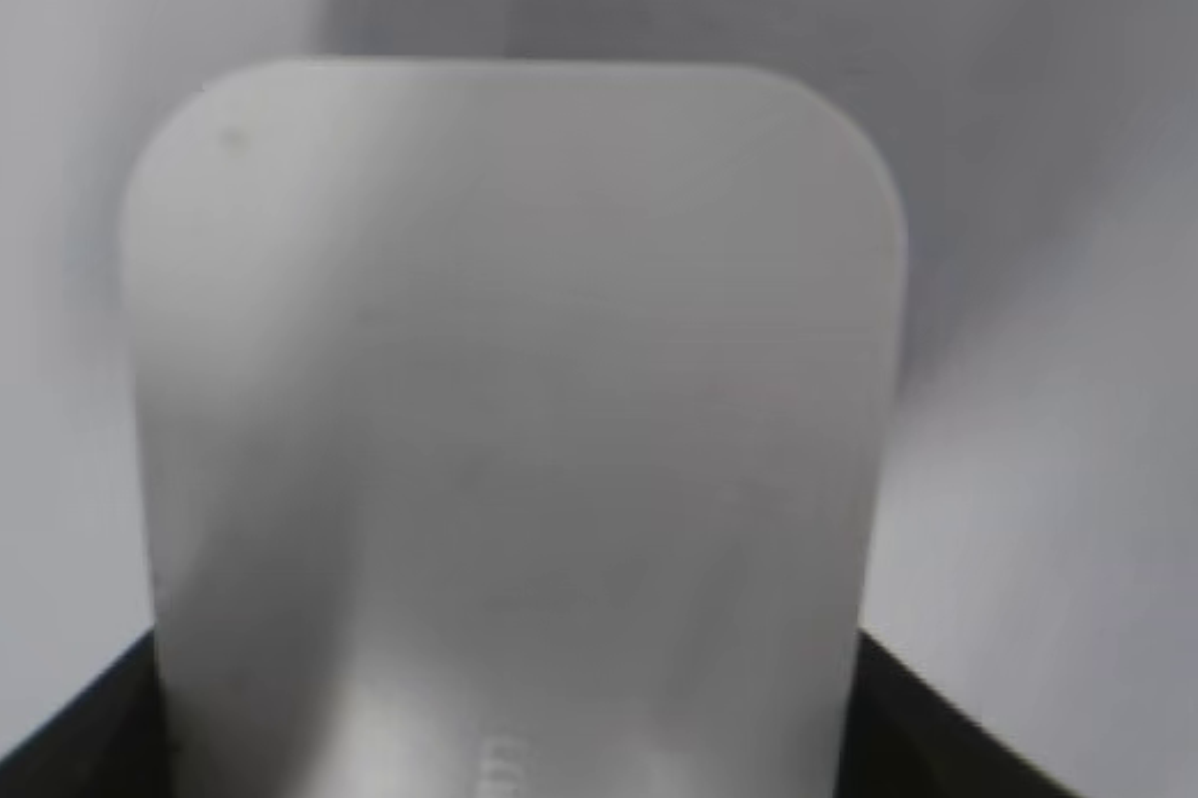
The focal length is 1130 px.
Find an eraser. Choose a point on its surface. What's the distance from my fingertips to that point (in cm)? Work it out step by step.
Where the fingertips would meet: pixel (498, 689), depth ≈ 12.1 cm
Eraser: pixel (504, 470), depth ≈ 9.0 cm
Forward = object depth - fingertip depth = 9.0 - 12.1 = -3.1 cm
Right of the fingertips ≈ 0.1 cm
Down from the fingertips ≈ -2.4 cm
Distance = √(forward² + right² + down²) = √((-3.1)² + 0.1² + (-2.4)²) = 3.9 cm
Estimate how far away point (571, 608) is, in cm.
9.3
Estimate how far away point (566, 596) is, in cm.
9.3
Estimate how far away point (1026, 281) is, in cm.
15.3
